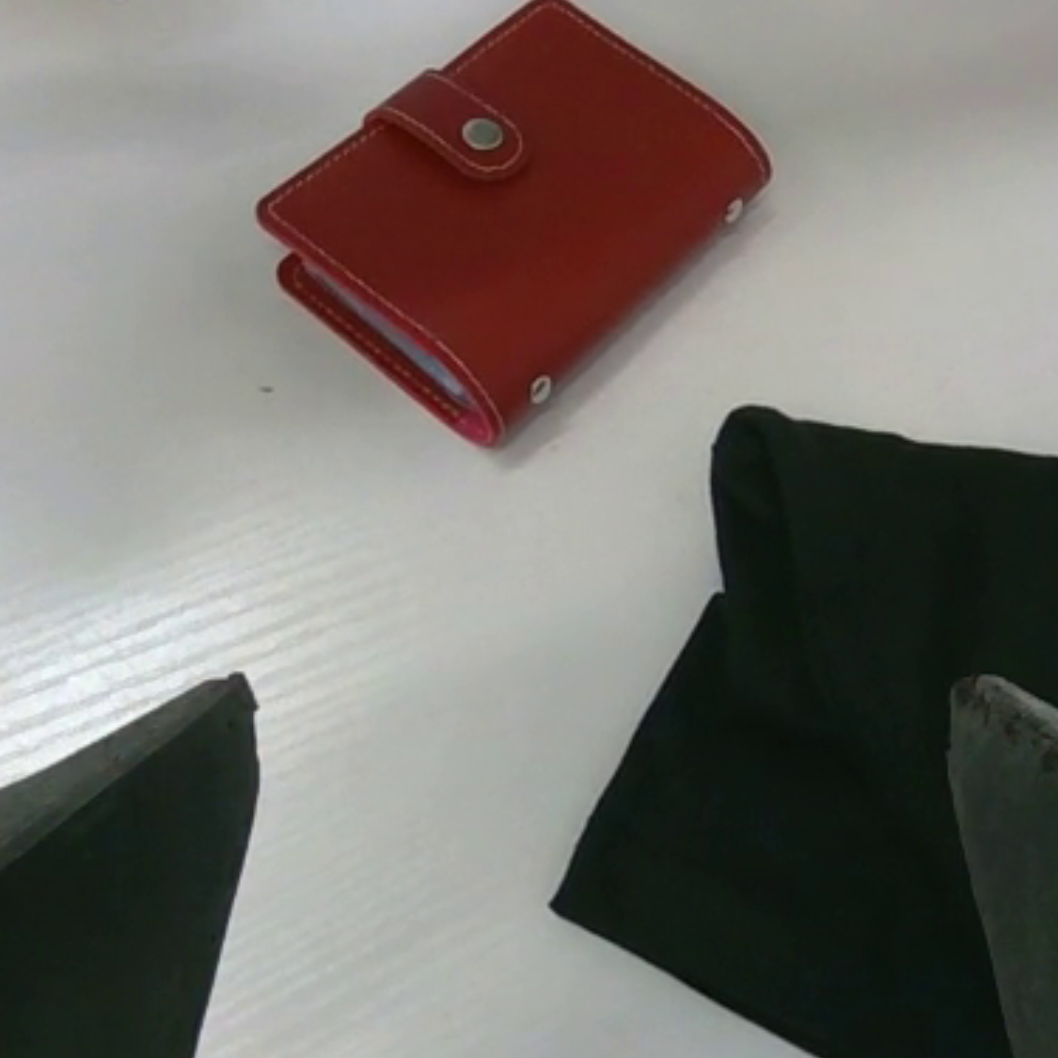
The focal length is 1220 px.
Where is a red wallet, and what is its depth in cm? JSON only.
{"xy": [531, 184], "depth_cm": 28.9}
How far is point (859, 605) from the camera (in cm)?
25.8
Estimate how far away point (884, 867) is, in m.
0.250
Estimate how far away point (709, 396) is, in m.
0.299
